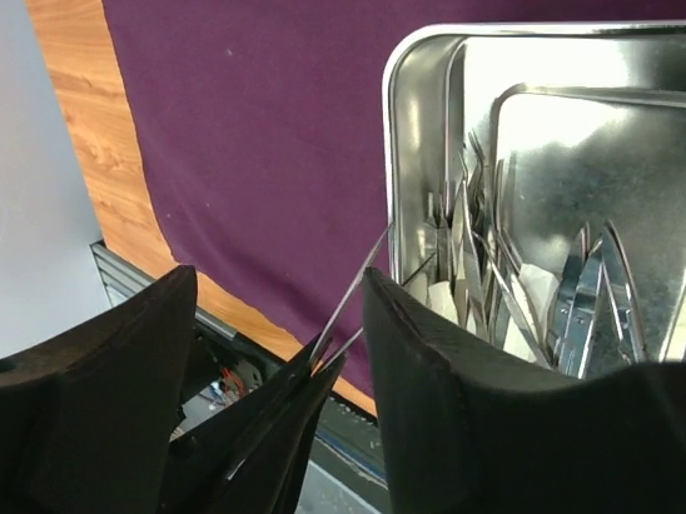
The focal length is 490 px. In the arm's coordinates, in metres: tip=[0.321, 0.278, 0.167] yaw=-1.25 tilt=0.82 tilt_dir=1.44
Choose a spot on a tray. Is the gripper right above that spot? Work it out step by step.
Tray: pixel (587, 111)
Where the gripper would land: (492, 145)
Gap right in the picture ≈ 0.036 m
Gap up in the picture ≈ 0.027 m
Picture right, in the arm's axes = (cos(yaw), sin(yaw)) = (cos(-1.25), sin(-1.25)) = (0.315, -0.949)
Picture up, in the arm's axes = (-sin(yaw), cos(yaw)) = (0.949, 0.315)
Move = gap right × picture right + gap up × picture up = 0.036 × (0.315, -0.949) + 0.027 × (0.949, 0.315) = (0.037, -0.026) m
Target = tip + move = (0.321, 0.278) + (0.037, -0.026) = (0.358, 0.252) m
Distance to move = √(0.037² + (-0.026)²) = 0.045 m
Lined up (within 0.02 m)? 0.045 ≥ 0.02, so no
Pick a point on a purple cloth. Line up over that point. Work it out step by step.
Purple cloth: pixel (257, 30)
Where the gripper would land: (492, 145)
Gap right in the picture ≈ -0.167 m
Gap up in the picture ≈ 0.033 m
Picture right, in the arm's axes = (cos(yaw), sin(yaw)) = (cos(-1.25), sin(-1.25)) = (0.315, -0.949)
Picture up, in the arm's axes = (-sin(yaw), cos(yaw)) = (0.949, 0.315)
Move = gap right × picture right + gap up × picture up = -0.167 × (0.315, -0.949) + 0.033 × (0.949, 0.315) = (-0.021, 0.169) m
Target = tip + move = (0.321, 0.278) + (-0.021, 0.169) = (0.300, 0.447) m
Distance to move = √((-0.021)² + 0.169²) = 0.170 m
Lined up before the move (within 0.02 m)? 0.170 ≥ 0.02, so no
